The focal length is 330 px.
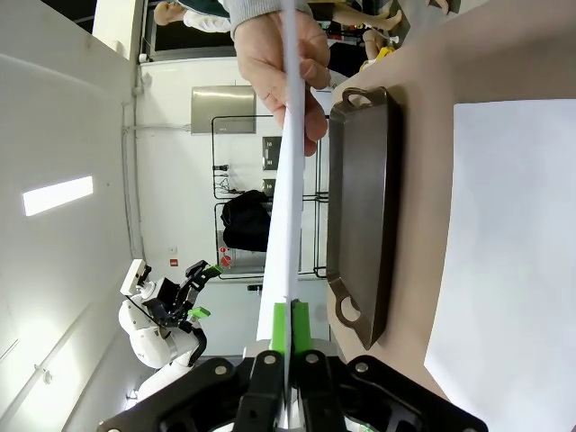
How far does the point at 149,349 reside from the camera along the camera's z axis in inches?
25.12

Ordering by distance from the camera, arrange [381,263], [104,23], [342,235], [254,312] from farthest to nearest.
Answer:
[254,312], [104,23], [342,235], [381,263]

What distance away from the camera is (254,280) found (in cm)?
466.6

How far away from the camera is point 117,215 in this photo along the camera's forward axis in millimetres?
3587

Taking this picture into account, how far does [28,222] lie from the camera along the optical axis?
187.4 cm

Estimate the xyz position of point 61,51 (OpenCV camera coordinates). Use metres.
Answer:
(-1.961, -1.491, 1.984)

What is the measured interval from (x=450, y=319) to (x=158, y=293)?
20.19 inches

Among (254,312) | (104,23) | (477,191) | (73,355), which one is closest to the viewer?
(477,191)

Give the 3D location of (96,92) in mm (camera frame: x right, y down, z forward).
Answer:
(-2062, -1420, 2817)

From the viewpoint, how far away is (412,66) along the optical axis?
1.128ft

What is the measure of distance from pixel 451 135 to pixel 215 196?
13.654 feet

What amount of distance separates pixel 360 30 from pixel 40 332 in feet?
11.744

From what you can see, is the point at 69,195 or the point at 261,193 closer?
the point at 69,195

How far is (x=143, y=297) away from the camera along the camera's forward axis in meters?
0.595

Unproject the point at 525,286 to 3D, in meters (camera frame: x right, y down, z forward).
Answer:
(0.175, 0.045, 0.194)

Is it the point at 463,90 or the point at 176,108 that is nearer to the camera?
the point at 463,90

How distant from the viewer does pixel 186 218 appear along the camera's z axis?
432.7 cm

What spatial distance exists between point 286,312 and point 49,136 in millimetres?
2917

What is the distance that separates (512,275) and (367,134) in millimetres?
354

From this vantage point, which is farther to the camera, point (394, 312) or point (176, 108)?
point (176, 108)

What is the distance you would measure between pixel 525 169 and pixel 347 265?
47.0 centimetres

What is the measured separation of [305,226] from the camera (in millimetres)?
4605

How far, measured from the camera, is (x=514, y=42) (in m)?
0.176
